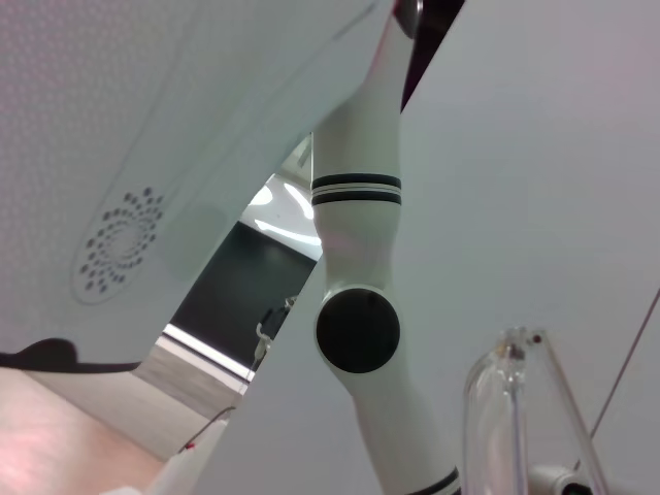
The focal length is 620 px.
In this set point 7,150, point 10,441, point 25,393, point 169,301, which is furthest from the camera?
point 25,393

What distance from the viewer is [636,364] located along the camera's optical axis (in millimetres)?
749

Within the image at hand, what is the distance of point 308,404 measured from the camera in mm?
792

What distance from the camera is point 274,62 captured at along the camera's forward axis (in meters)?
0.262

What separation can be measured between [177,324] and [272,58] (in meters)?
5.347

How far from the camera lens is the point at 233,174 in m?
0.278

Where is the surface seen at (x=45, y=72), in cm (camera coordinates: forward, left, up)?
(16.7, 7.7, 4.7)

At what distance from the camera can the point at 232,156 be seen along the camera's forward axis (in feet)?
0.877

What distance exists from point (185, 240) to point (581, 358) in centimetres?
62.5

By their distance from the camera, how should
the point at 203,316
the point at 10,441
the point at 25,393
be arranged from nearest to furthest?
the point at 10,441 < the point at 25,393 < the point at 203,316

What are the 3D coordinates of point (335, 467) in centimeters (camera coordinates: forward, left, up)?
(76.8, 0.1, -26.7)

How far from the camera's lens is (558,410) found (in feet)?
2.459

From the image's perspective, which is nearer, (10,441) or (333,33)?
(333,33)

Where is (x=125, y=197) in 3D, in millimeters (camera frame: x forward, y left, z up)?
(209, 70, 18)

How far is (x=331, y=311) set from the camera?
1.463 ft

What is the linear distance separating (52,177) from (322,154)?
302 millimetres

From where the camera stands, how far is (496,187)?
0.822m

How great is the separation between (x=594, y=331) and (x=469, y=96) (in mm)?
348

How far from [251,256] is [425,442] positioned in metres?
5.050

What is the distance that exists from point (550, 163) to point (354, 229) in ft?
1.512

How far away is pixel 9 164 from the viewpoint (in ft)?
0.559

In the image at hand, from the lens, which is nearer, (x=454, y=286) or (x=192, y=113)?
(x=192, y=113)

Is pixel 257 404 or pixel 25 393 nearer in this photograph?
pixel 257 404
